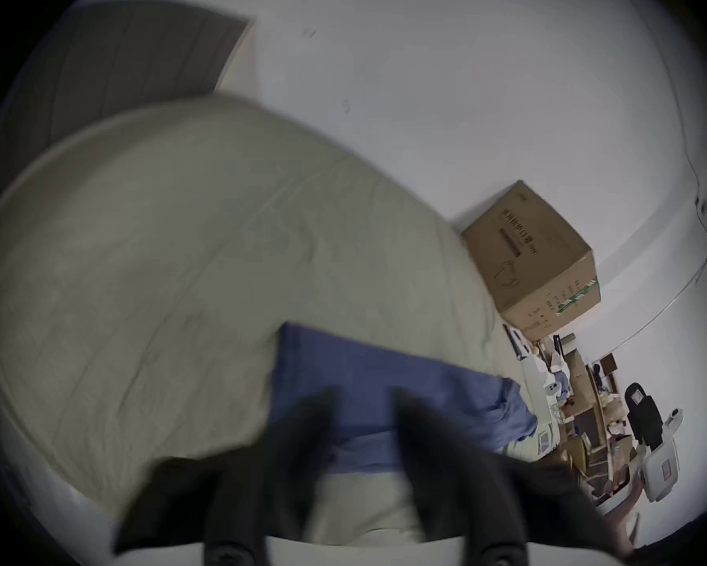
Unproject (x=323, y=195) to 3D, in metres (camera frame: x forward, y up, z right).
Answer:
(0.441, 0.176, -0.063)

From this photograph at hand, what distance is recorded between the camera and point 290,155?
46.1 centimetres

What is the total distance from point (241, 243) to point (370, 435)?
27.3 cm

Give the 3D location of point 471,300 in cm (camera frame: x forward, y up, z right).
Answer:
(64.0, -5.1, 36.2)

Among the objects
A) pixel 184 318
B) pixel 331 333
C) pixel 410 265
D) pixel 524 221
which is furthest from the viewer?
pixel 524 221

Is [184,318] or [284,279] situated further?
[284,279]

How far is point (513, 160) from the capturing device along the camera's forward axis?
2.854 feet

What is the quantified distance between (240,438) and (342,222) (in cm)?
37.7

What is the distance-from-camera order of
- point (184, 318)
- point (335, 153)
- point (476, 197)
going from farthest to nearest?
point (476, 197)
point (335, 153)
point (184, 318)

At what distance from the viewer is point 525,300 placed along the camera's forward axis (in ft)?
2.503

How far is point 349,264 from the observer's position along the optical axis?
0.367m

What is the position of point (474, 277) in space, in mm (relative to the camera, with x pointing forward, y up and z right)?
(810, 22, 472)

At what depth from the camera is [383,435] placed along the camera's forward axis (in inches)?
8.70

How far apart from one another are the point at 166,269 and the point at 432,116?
1.084 m

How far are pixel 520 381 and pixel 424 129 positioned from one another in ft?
3.598

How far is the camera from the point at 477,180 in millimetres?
997

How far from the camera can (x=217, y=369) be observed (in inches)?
6.81

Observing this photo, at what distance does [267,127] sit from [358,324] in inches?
21.78

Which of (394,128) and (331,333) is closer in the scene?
(331,333)

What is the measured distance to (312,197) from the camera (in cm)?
41.3

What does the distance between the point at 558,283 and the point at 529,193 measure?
0.550 m

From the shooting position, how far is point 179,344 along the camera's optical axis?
0.531 feet

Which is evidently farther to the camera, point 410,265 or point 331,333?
point 410,265
